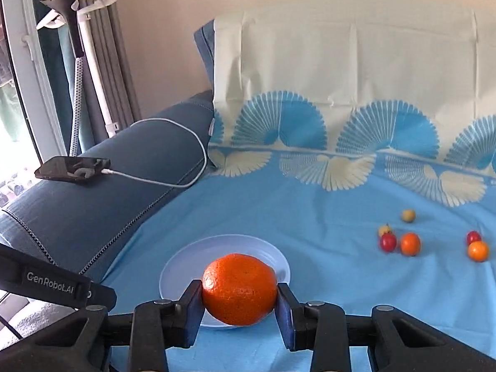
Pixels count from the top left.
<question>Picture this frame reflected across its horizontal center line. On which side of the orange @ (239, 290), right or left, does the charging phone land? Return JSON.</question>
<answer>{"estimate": "left"}</answer>
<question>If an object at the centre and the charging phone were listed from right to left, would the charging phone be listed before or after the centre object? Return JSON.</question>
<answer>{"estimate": "after"}</answer>
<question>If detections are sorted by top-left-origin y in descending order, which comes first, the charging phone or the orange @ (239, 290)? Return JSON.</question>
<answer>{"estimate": "the orange"}</answer>
